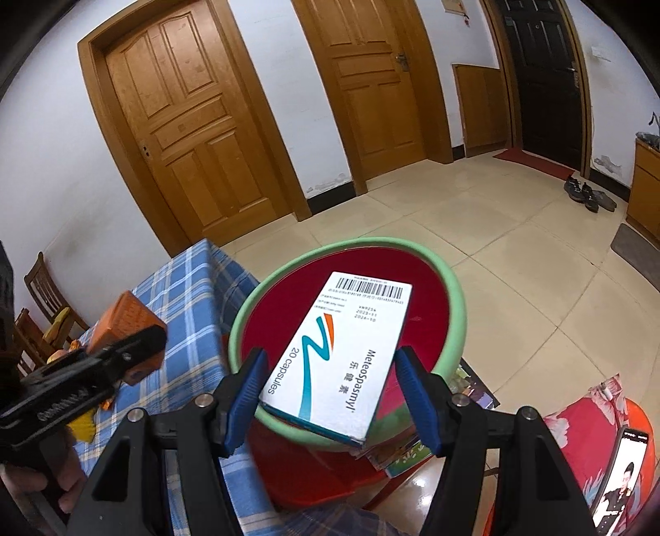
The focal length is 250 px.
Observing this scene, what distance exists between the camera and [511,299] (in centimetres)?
76.9

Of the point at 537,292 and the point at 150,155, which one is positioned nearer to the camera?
the point at 537,292

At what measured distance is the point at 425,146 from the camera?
1.898m

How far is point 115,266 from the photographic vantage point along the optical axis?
1.276m

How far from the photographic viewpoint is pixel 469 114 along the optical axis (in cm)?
158.1

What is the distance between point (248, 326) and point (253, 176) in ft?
5.194

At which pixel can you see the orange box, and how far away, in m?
(124, 326), 0.122 m

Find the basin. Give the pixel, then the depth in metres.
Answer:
(347, 247), 0.324 metres

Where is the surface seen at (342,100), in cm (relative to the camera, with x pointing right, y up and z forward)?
(7.4, 117.8, 128.5)

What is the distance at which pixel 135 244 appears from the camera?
1282 mm

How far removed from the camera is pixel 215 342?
23.7cm

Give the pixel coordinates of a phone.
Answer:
(623,474)

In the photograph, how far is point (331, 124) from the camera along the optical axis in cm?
136.2

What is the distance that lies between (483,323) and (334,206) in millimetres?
1261

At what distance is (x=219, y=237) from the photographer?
1721mm

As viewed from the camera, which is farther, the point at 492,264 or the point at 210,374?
the point at 492,264

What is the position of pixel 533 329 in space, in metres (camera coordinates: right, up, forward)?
(0.690, -0.146, 0.652)

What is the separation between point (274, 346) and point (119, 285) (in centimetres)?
177.3

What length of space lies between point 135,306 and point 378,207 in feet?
5.031

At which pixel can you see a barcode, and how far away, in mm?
(369, 288), 134 mm

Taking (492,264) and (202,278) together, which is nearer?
(202,278)
